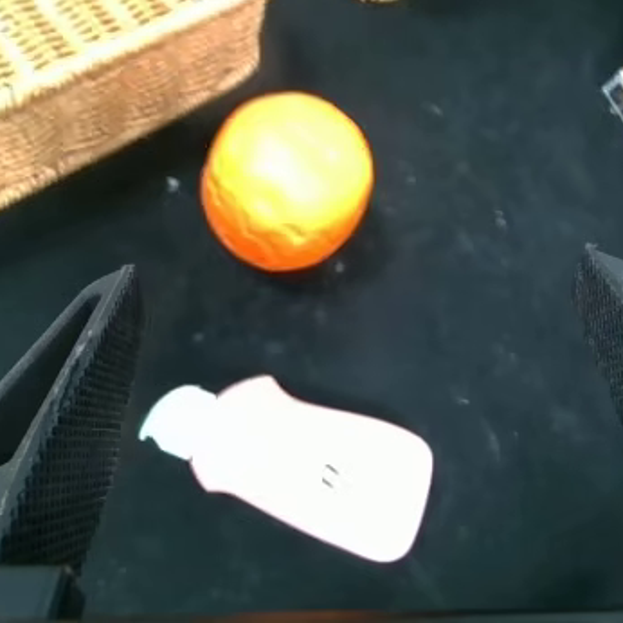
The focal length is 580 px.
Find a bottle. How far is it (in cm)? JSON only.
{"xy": [319, 463], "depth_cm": 23.0}
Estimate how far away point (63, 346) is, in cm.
9.7
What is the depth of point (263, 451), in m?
0.227
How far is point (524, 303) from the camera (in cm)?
31.1
